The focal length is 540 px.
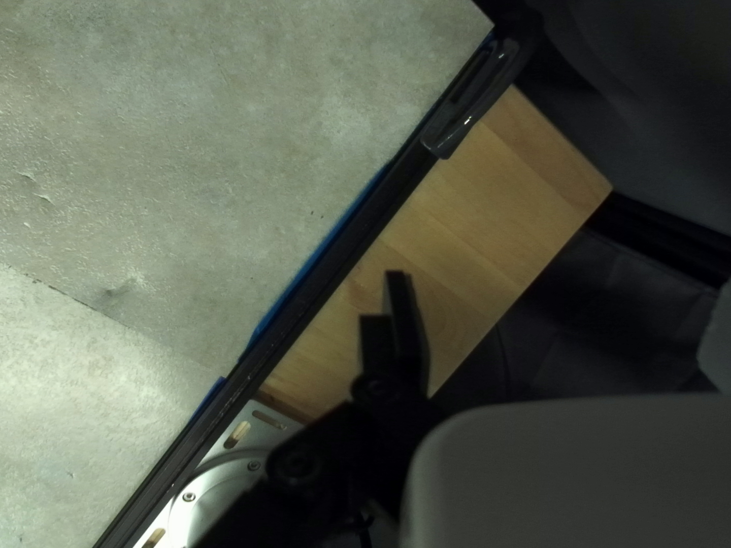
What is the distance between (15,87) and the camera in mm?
300

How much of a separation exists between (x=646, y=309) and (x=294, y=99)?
1250 millimetres

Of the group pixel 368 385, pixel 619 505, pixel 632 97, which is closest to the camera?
pixel 619 505

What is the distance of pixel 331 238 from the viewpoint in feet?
1.249

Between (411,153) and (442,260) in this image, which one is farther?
(442,260)

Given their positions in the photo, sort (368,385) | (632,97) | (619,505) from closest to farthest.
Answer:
(619,505) → (368,385) → (632,97)

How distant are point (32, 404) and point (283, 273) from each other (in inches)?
7.86

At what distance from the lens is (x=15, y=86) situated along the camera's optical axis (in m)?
0.299

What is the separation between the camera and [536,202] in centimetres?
41.4

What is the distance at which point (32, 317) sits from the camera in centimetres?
34.9

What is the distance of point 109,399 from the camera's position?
38.5cm

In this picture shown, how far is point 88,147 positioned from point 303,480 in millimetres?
298

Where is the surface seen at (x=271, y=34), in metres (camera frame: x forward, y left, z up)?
(0.323, 0.057, 0.144)

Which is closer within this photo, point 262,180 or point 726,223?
point 262,180

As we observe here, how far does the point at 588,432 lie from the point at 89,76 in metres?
0.328

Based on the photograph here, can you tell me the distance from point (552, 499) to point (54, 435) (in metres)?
0.412

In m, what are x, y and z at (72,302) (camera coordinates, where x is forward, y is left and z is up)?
(0.352, 0.195, -0.019)

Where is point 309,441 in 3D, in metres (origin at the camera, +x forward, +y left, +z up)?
(0.100, 0.010, -0.031)

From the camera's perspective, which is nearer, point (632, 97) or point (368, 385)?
point (368, 385)

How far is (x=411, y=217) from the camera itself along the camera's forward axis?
1.286ft

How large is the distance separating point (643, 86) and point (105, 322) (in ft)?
1.207

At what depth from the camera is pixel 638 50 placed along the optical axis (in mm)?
300

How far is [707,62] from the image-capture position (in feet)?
0.914
